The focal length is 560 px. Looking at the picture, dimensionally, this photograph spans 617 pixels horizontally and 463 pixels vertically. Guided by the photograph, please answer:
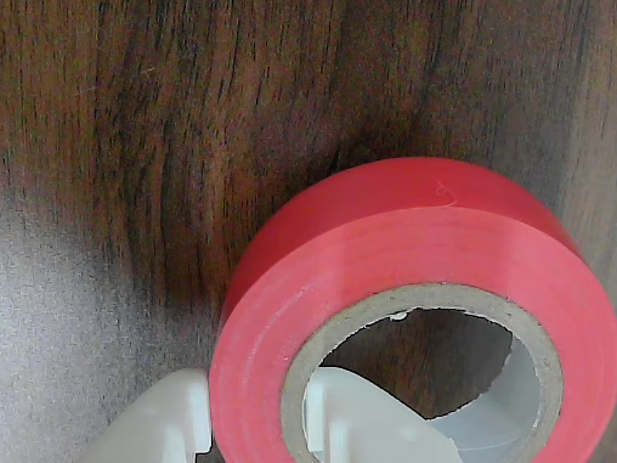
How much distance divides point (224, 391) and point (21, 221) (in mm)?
43

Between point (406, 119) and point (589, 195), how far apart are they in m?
0.05

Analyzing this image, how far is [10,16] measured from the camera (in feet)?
0.21

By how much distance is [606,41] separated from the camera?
93 mm

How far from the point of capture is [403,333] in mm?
111

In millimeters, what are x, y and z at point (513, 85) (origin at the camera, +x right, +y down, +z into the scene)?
(37, -26, 92)

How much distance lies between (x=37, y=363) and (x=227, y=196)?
50 mm

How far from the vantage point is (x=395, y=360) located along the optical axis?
0.11 m

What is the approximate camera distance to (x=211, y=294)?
3.82 inches

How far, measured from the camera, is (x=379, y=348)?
111 mm

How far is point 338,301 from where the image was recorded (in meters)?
0.08

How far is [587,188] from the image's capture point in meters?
0.11

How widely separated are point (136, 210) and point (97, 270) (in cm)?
1.3

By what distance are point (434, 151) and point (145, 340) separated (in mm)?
62

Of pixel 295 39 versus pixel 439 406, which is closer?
pixel 295 39

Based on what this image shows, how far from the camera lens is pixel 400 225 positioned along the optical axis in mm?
76

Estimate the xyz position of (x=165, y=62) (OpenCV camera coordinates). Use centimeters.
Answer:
(-2.1, -2.4, 7.6)

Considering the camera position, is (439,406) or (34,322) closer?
(34,322)

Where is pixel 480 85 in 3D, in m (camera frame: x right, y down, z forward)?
(0.030, -0.025, 0.091)

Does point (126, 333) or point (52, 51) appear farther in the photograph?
point (126, 333)
